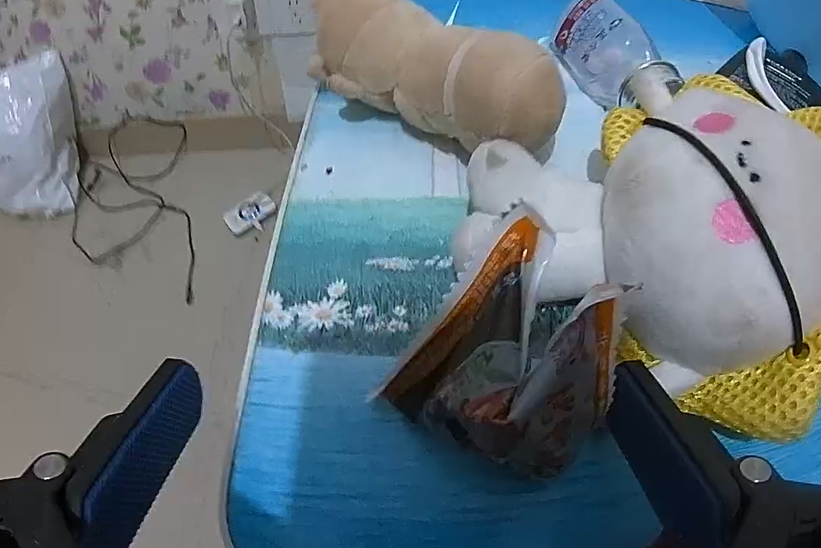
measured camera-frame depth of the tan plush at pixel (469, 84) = 151 mm
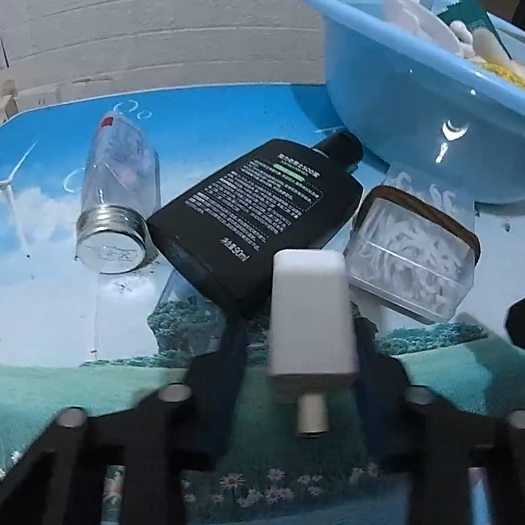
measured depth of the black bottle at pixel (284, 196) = 155 mm
